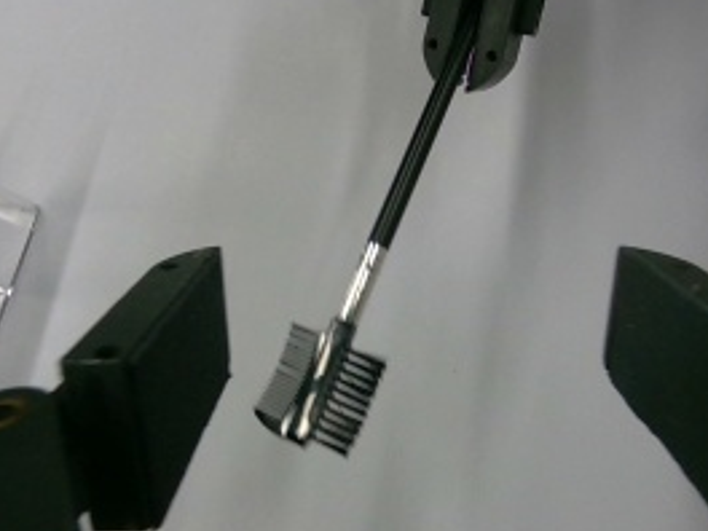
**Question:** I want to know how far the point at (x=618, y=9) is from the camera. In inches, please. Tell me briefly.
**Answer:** Somewhere near 9.0 in.

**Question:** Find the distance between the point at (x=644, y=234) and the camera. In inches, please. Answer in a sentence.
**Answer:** The point at (x=644, y=234) sits about 7.9 in away.

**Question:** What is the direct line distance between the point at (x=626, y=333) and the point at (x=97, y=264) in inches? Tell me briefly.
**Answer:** About 9.0 in apart.

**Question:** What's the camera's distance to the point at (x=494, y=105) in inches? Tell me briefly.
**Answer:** Depth: 9.1 in.

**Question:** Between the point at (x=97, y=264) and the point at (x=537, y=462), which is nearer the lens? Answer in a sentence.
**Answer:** The closer one is the point at (x=537, y=462).

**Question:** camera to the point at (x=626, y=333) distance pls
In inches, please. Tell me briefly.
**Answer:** Roughly 3.8 in from the viewpoint.

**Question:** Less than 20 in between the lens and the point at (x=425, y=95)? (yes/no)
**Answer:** Yes

